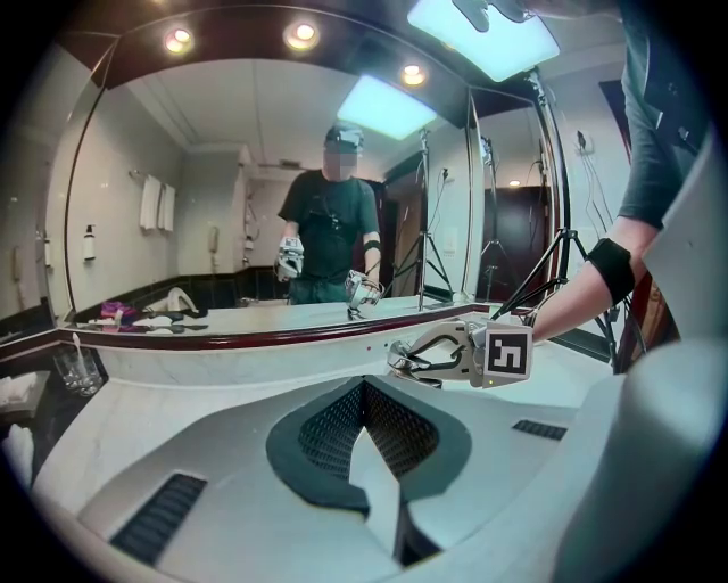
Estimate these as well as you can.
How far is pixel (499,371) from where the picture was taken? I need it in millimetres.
177 mm.
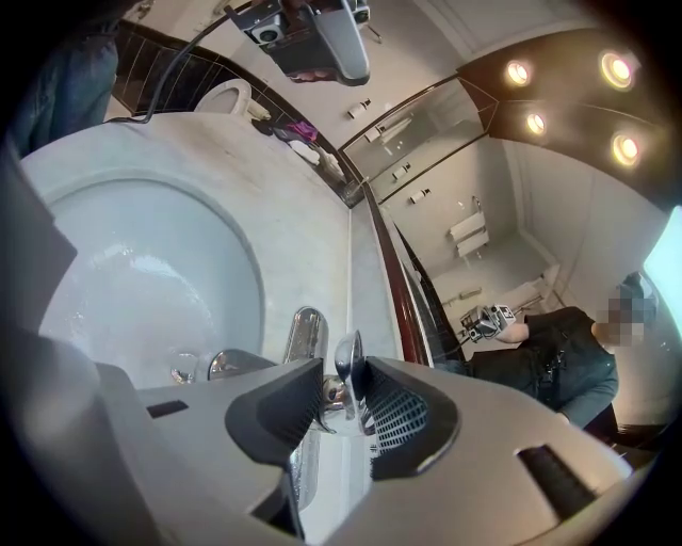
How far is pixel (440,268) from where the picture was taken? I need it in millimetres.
1611 mm.
